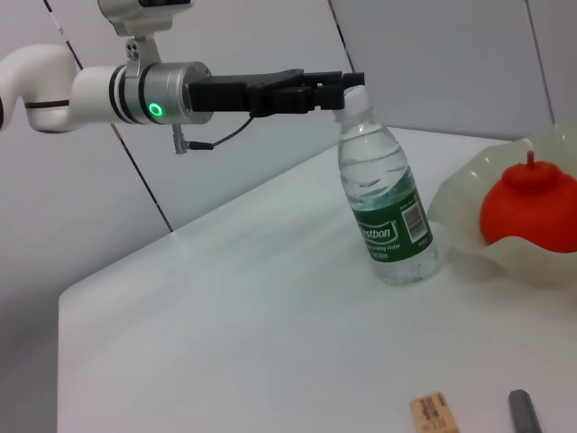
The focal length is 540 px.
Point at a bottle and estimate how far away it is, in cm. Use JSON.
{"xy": [377, 179], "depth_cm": 45.4}
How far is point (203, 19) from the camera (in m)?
0.849
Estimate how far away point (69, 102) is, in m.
0.529
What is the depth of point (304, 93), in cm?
43.2
